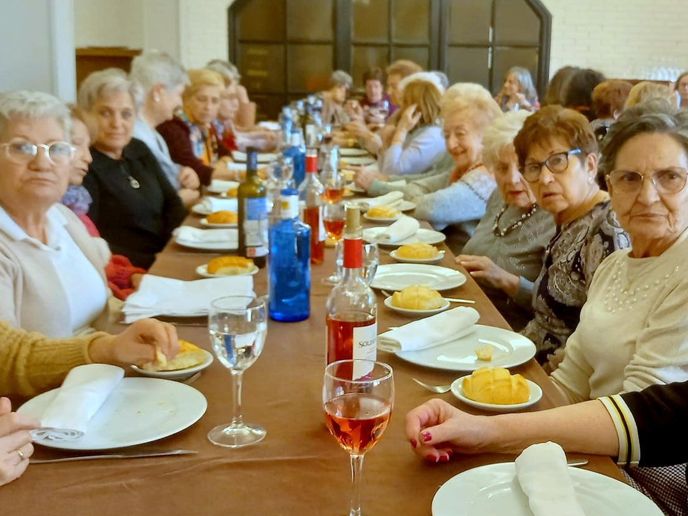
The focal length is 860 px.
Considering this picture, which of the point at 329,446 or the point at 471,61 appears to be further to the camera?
the point at 471,61

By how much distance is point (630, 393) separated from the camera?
1.51 metres

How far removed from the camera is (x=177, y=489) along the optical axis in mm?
1262

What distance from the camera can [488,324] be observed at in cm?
207

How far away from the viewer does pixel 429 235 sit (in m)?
3.19

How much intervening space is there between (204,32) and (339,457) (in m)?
8.08

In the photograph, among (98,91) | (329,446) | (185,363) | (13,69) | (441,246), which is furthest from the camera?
(13,69)

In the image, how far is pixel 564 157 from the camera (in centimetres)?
241

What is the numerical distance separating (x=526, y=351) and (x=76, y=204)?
212 centimetres

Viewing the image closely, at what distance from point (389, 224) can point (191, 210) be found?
97cm

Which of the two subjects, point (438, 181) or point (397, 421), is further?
point (438, 181)

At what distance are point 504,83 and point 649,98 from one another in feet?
18.5

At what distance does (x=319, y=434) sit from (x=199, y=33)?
7.97 metres

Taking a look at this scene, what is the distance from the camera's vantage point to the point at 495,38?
9.17 meters

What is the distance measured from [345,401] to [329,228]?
1945 mm

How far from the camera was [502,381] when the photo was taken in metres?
1.54

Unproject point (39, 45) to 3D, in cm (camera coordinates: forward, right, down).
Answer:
(482, -168, -118)

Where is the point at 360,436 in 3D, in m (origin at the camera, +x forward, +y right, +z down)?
(1.10, 0.02, 0.23)

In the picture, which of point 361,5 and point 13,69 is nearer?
point 13,69

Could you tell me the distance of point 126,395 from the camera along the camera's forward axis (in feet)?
5.22

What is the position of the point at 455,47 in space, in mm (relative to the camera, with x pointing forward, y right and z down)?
(9162, 1199, -2270)

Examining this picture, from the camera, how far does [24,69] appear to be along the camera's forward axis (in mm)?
4866

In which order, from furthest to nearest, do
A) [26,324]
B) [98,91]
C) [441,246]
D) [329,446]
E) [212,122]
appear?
[212,122]
[98,91]
[441,246]
[26,324]
[329,446]
